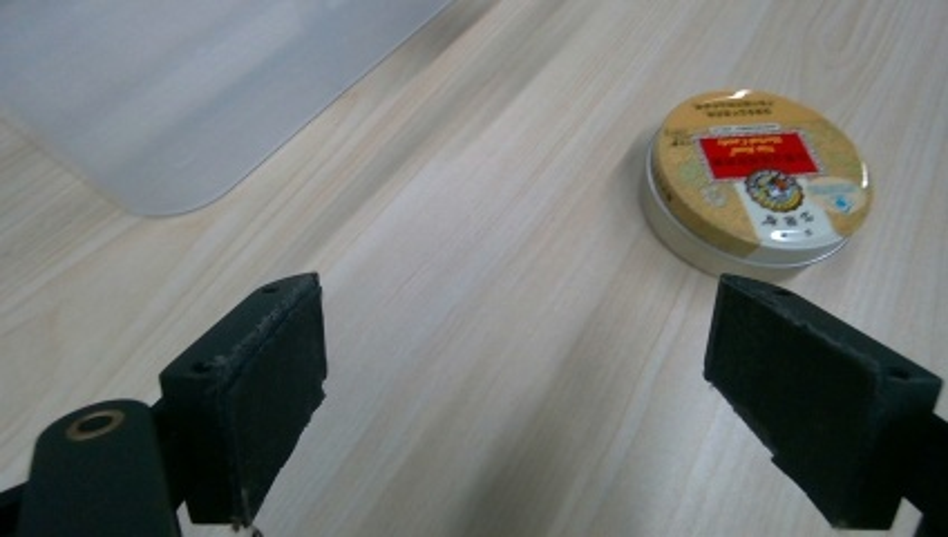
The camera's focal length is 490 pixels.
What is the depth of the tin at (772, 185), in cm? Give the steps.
Actual span ≈ 6.9 cm
Opposite edges: (648, 174), (870, 195)
Span in pixels = √((870 − 648)² + (195 − 174)²) = 223 px
Distance = focal length × actual span ÷ span in pixels = 490 × 6.9 ÷ 223 = 15.2 cm
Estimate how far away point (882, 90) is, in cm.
21.3
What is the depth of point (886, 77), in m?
0.217
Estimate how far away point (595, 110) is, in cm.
20.5
